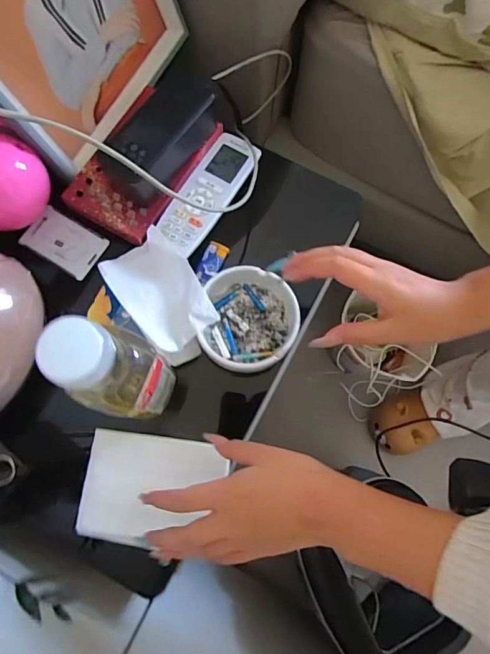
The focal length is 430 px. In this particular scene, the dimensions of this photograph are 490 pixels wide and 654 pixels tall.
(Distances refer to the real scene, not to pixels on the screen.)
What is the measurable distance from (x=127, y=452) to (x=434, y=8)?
1.834ft

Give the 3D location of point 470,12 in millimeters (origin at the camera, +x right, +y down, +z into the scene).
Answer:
(233, -324, 446)

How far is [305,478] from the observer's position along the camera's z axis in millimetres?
296

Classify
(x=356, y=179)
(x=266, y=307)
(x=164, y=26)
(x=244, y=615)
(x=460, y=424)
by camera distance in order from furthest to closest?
(x=460, y=424) > (x=356, y=179) > (x=244, y=615) > (x=164, y=26) > (x=266, y=307)

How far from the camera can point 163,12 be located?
506mm

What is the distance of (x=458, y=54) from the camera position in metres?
0.490

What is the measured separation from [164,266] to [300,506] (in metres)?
0.272

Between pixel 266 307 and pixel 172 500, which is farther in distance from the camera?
pixel 266 307

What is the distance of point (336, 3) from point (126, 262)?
0.401 m

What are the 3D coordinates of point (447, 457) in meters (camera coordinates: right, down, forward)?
(0.412, 0.264, 0.880)

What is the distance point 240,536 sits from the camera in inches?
12.13

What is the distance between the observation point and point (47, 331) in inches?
9.58

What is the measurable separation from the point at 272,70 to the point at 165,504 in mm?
514

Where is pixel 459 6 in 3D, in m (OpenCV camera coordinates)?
(0.224, -0.335, 0.452)

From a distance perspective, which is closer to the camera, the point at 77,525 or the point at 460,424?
the point at 77,525

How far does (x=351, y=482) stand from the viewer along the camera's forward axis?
11.47 inches

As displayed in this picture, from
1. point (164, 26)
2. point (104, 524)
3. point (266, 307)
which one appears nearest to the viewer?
point (104, 524)

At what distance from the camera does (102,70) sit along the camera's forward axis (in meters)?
0.472

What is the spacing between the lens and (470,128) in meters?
0.510

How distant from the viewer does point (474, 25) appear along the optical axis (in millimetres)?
451

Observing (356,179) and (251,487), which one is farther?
(356,179)

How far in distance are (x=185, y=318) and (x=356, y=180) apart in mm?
442

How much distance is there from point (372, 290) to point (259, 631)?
481 millimetres
